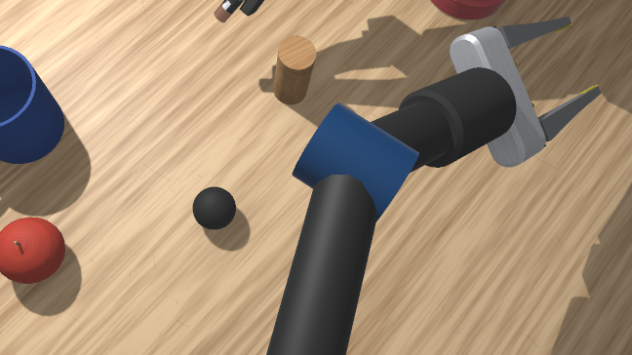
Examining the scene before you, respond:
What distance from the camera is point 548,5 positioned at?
2.397 feet

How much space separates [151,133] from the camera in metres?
0.615

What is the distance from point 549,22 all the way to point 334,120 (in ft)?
0.900

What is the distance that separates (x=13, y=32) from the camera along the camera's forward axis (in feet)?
2.063

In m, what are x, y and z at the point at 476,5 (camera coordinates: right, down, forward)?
(0.185, -0.199, 0.678)

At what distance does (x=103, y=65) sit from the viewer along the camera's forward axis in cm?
63.1

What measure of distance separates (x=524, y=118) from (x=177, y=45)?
39.0 cm

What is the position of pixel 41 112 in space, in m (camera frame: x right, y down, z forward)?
(-0.258, -0.061, 0.539)

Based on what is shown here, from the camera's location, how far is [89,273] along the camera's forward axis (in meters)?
0.564

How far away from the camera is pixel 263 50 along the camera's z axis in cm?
66.2

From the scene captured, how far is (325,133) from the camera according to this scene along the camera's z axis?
32.8 cm

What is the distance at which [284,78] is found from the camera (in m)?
0.592

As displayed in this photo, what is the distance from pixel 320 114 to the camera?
64.7 cm

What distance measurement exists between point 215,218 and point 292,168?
109mm

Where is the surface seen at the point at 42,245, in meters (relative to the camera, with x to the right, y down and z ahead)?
(-0.245, 0.061, 0.516)
